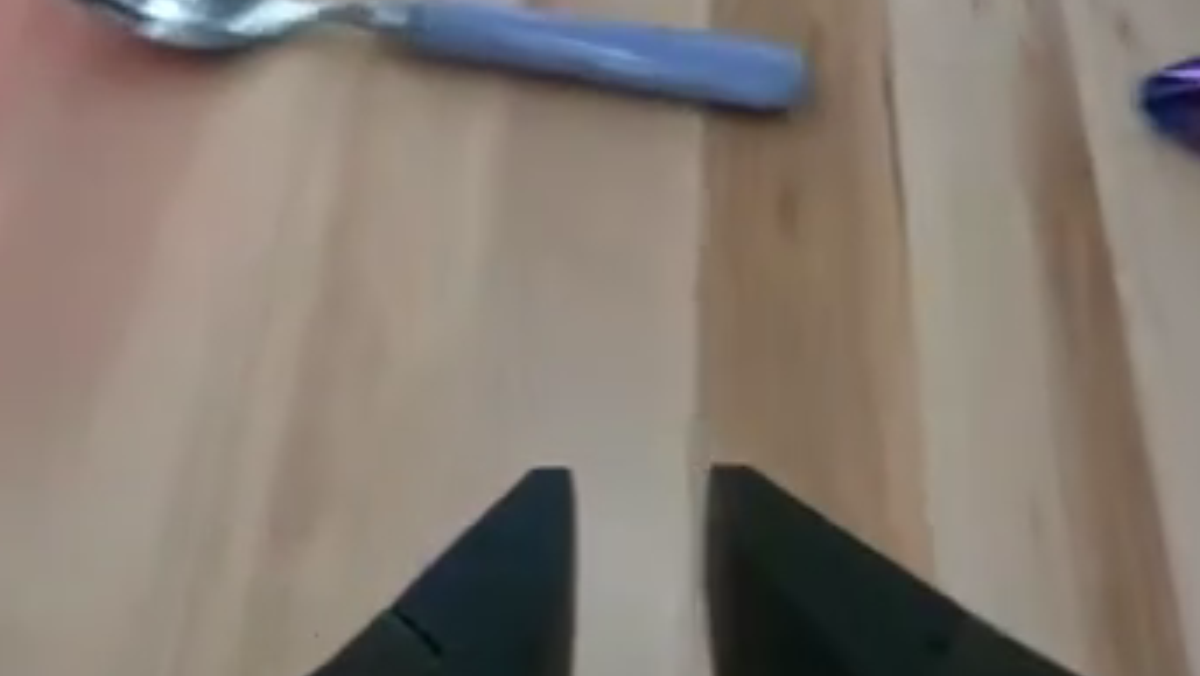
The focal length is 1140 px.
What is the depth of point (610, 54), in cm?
24.5
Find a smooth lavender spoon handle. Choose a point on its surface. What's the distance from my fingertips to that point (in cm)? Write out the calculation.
Where the fingertips would meet: at (655, 523), depth ≈ 11.0 cm
Smooth lavender spoon handle: at (708, 68), depth ≈ 24.5 cm
Ahead = object depth − fingertip depth = 24.5 − 11.0 = 13.5 cm
Right of the fingertips ≈ 2.4 cm
Down from the fingertips ≈ -7.4 cm
Distance = √(ahead² + right² + down²) = √(13.5² + 2.4² + (-7.4)²) = 15.6 cm
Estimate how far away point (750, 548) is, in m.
0.086
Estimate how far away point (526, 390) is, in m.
0.206
